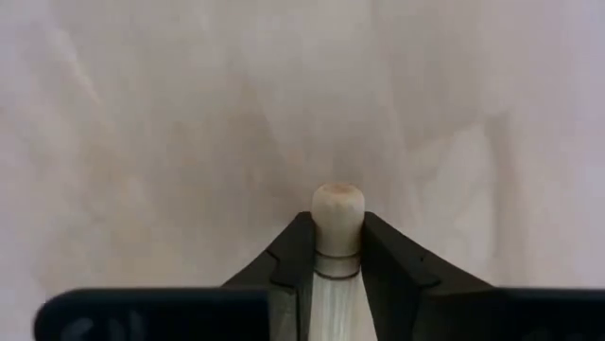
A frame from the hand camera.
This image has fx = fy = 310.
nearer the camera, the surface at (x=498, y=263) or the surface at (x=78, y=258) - The surface at (x=78, y=258)
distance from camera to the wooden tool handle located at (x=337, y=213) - 0.09 metres
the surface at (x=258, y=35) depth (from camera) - 0.10 metres
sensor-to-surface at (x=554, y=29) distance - 0.12 metres
